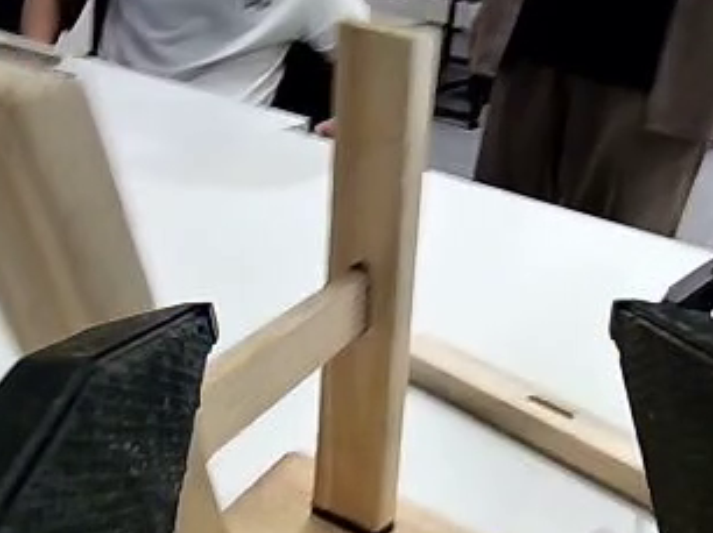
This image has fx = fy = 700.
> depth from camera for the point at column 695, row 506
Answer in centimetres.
~7.3 centimetres
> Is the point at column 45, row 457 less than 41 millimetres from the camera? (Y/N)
N
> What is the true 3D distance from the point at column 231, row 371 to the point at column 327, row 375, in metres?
~0.084 metres
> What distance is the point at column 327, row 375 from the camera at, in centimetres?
~28.5 centimetres
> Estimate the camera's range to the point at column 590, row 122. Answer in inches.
~36.6 inches
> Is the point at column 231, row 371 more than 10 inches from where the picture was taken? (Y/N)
N
